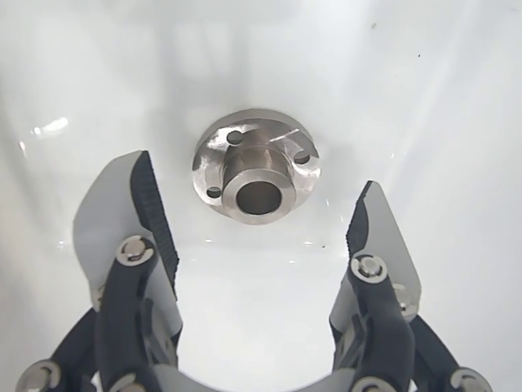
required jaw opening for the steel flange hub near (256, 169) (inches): 2.1
